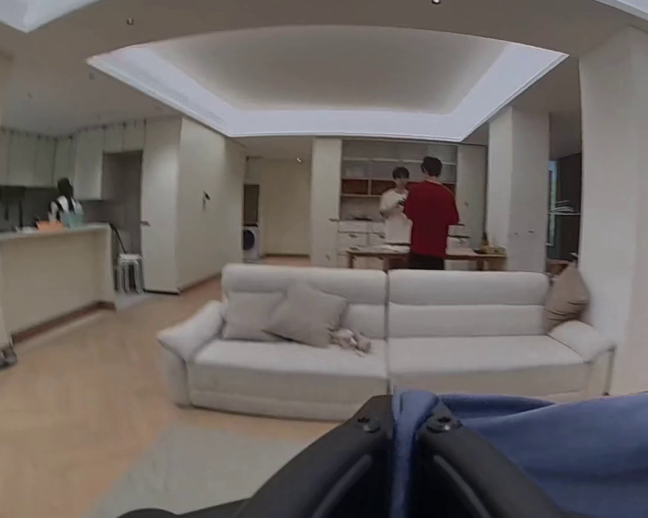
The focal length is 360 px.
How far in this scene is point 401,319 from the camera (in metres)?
2.24

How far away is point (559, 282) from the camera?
2.01 meters

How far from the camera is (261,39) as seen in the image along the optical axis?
108.60 inches

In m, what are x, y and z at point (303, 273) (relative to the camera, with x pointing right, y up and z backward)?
(-0.139, -0.101, -2.399)

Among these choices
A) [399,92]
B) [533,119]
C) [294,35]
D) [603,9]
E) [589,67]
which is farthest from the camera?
[399,92]

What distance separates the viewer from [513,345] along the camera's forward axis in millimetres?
1898

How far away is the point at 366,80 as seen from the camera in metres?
3.70

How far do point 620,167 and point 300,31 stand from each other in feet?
8.59

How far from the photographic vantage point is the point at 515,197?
3283mm

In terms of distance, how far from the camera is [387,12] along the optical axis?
5.831 feet

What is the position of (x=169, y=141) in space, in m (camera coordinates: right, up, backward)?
(-2.094, 1.496, -4.321)

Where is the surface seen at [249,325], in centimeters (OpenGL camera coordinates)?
(-46.7, -40.5, -216.8)

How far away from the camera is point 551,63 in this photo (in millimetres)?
2060

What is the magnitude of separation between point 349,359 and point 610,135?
2073mm

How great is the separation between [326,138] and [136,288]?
367.9 cm

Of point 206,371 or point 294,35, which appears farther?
point 294,35

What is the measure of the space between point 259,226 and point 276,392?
513.5 centimetres

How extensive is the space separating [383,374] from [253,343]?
2.671ft

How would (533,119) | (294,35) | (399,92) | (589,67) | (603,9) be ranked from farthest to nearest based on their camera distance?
(399,92), (533,119), (294,35), (589,67), (603,9)

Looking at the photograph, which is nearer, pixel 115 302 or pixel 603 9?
pixel 603 9

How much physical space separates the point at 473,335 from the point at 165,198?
404.4cm

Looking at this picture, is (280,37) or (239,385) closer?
(239,385)

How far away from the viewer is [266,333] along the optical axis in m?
2.13
